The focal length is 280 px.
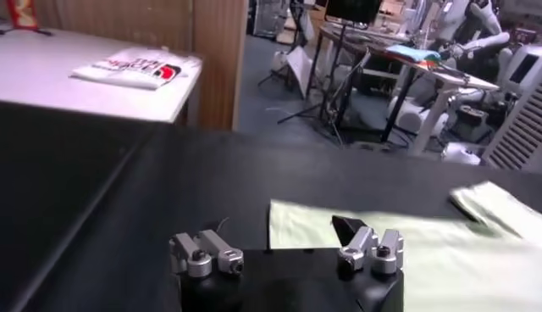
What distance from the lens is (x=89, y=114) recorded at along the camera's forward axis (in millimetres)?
517

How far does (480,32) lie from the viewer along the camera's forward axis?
2.47 meters

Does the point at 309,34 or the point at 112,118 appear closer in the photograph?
the point at 112,118

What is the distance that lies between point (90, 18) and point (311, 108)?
1.80 metres

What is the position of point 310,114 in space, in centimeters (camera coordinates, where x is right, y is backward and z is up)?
(39.0, -278.2, 42.4)

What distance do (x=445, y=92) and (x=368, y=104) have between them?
5.819ft

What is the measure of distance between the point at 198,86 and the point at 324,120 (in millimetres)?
1786

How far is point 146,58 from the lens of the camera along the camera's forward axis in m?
0.82

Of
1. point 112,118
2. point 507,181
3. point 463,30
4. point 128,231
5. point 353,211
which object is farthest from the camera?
point 463,30

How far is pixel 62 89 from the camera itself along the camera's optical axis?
0.60 meters

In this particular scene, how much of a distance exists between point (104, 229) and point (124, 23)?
3.540ft

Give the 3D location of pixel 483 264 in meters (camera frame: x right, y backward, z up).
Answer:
(0.286, -0.372, -0.146)

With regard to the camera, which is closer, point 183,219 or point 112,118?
point 183,219

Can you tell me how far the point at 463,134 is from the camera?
2961 millimetres

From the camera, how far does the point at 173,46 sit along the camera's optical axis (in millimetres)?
1192

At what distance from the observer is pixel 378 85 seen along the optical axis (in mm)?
3898

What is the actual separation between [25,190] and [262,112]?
7.679 feet

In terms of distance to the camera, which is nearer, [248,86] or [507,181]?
[507,181]

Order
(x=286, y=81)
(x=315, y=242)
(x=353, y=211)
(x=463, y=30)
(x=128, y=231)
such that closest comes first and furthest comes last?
(x=128, y=231) → (x=315, y=242) → (x=353, y=211) → (x=463, y=30) → (x=286, y=81)

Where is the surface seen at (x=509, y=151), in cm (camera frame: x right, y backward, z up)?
(117.0, -135.4, 2.6)

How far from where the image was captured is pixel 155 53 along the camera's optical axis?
0.87 m

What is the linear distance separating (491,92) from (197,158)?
228.6cm

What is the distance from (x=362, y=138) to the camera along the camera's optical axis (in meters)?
2.53
